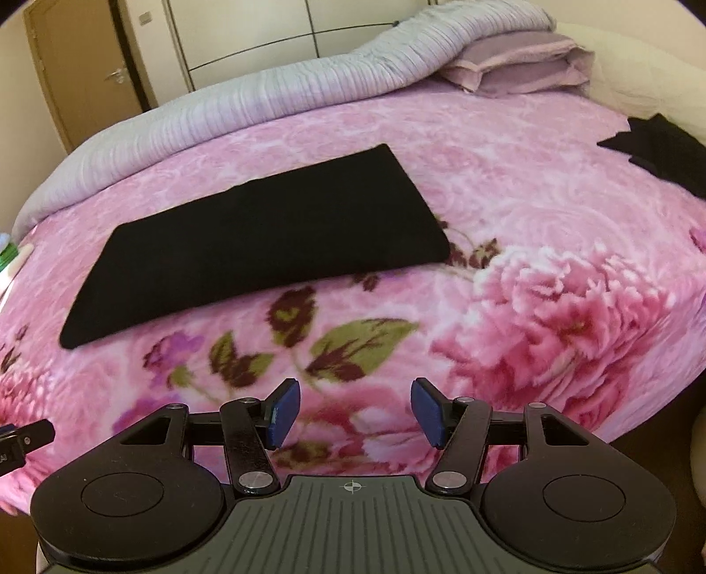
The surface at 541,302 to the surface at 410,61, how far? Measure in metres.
Roughly 0.815 m

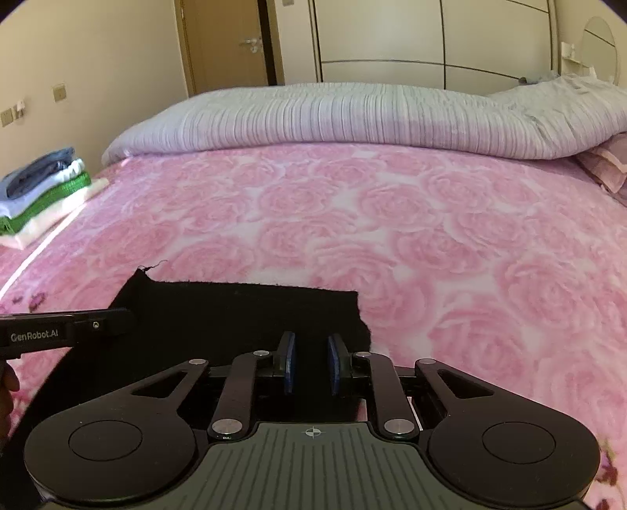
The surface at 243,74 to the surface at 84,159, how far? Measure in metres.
Roughly 1.266 m

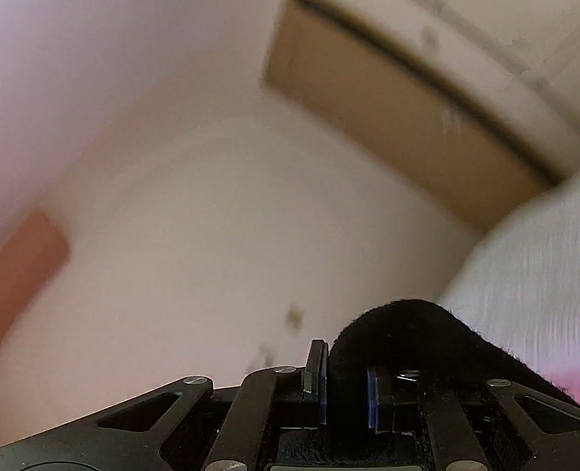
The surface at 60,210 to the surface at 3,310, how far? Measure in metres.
Roughly 0.632 m

